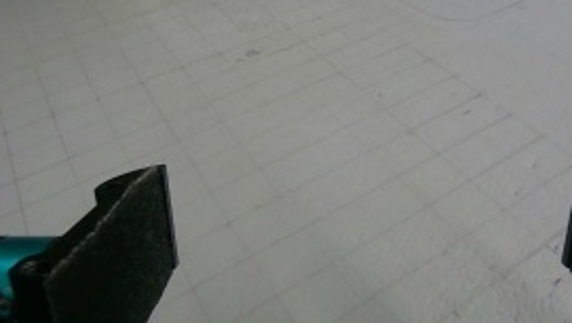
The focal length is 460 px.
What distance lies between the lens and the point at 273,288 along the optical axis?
0.165 m

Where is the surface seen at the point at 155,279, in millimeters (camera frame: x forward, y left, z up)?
(93, 26, -24)

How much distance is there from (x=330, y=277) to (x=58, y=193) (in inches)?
5.02

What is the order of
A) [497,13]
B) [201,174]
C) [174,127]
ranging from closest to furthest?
1. [201,174]
2. [174,127]
3. [497,13]

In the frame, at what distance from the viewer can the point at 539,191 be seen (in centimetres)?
18.2

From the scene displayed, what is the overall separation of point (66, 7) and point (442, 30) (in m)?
0.259

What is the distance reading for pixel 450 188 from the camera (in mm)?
188

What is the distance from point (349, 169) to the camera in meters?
0.201

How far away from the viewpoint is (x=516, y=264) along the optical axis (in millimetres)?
160

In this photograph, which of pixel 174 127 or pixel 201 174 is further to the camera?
pixel 174 127

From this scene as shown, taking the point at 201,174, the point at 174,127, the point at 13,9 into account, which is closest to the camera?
the point at 201,174

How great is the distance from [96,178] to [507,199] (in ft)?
0.588

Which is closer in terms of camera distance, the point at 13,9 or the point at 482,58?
the point at 482,58

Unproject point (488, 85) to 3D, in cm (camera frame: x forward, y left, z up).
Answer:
(23.4, -10.7, 4.0)

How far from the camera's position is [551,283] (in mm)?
154

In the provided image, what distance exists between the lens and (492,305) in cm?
15.1

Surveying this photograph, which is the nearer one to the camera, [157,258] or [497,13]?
[157,258]

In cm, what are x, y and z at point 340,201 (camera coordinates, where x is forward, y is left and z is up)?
(19.0, -2.3, -1.7)

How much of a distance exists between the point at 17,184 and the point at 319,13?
0.652 ft

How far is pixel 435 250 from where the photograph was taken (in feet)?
0.554

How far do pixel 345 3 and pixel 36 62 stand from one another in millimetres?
197

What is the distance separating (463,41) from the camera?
26.5 cm
